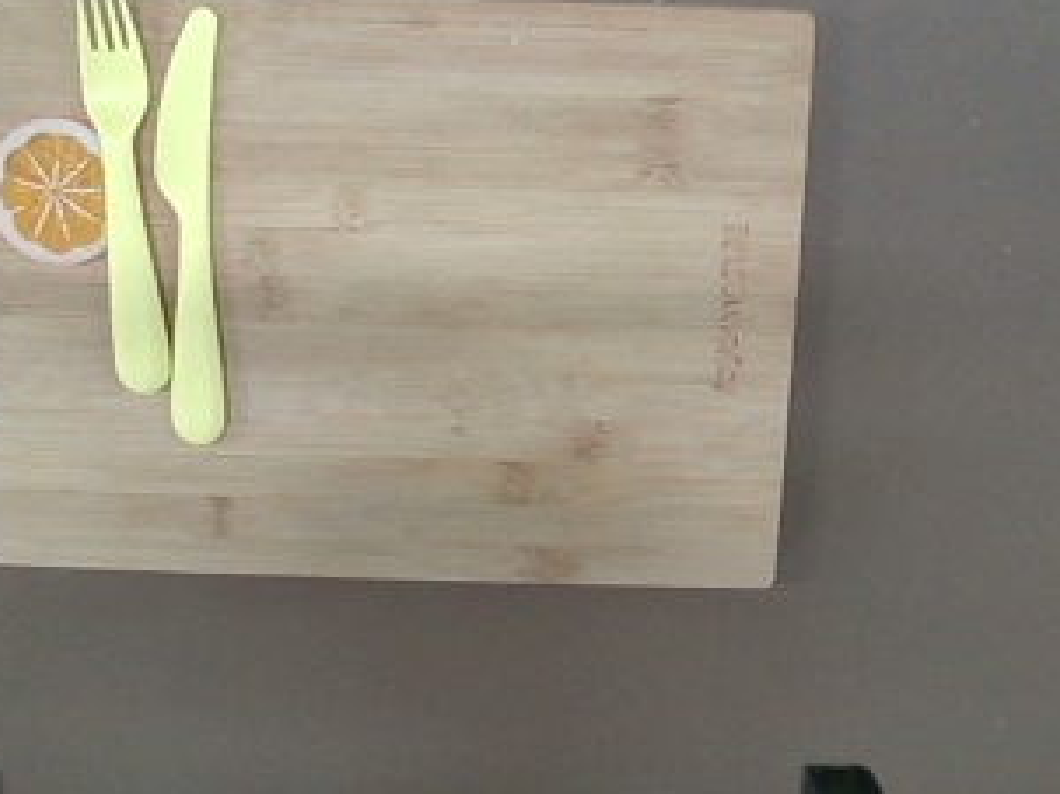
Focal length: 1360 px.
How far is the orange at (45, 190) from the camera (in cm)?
53.4
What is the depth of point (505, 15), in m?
0.518
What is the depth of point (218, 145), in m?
0.528
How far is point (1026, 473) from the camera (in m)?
0.568
